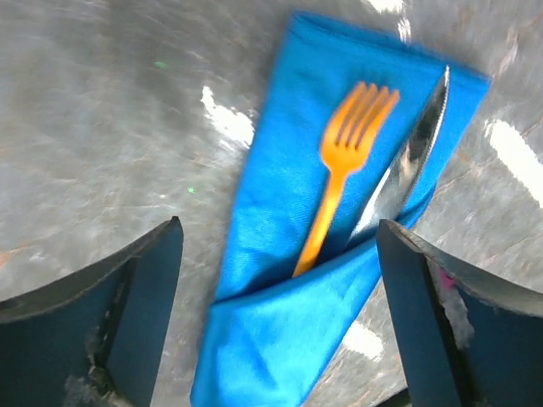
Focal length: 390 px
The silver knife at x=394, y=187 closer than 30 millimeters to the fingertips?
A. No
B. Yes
A
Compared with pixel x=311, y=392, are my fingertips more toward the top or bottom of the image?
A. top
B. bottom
A
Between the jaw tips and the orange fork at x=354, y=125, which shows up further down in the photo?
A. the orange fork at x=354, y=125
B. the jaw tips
B
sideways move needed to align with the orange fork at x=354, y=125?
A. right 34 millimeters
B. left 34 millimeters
A
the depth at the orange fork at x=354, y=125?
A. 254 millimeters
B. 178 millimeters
B
